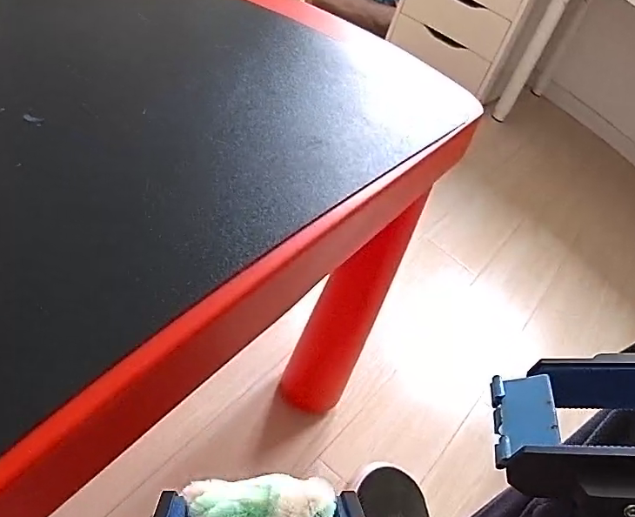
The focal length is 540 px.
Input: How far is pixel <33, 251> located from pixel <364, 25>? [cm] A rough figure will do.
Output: 171 cm
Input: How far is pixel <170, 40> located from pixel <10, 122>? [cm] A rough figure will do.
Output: 14 cm
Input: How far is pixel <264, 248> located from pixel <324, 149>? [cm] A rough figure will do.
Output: 9 cm
